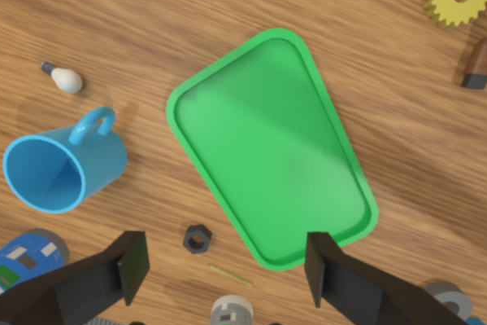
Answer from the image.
Give me the fingertip distance to the plug.
(a) 206 millimetres
(b) 300 millimetres
b
Work out how far left or right the bulb is from the claw.
(a) 174 millimetres to the left
(b) 174 millimetres to the right
a
need to line the fingers up with the bottle located at (1, 275), which way, left or right?
(a) right
(b) left
b
What's the lateral misalignment of the gear relative to the jaws?
(a) 209 millimetres to the left
(b) 209 millimetres to the right
b
How far is the gear from where the picture was taken?
(a) 164 millimetres
(b) 352 millimetres
(c) 240 millimetres
(d) 516 millimetres
c
How far left or right should I steer the arm to line up with the mug located at (57, 171)?
(a) 199 millimetres to the left
(b) 199 millimetres to the right
a
Say which of the nut and the tray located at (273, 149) is closer to the gripper's fingertips.
(a) the nut
(b) the tray
b
Distance, please: fingertips to the driver bit.
(a) 377 millimetres
(b) 254 millimetres
b
